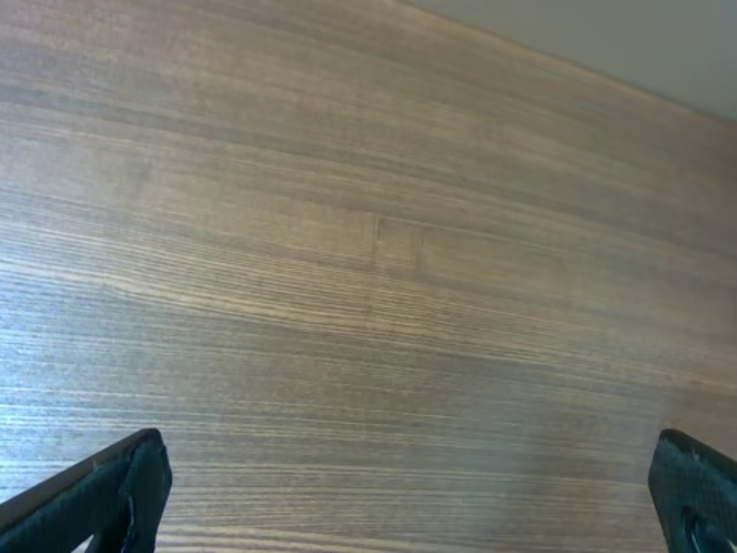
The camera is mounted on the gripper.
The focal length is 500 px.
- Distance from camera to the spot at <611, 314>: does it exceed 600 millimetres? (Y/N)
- N
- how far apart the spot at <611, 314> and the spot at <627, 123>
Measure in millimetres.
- about 257 millimetres
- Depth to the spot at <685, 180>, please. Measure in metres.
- about 0.521 metres
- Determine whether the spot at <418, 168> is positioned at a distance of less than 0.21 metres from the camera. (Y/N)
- N
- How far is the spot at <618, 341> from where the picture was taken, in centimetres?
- about 39.4 centimetres
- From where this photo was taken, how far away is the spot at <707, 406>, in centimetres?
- about 39.1 centimetres
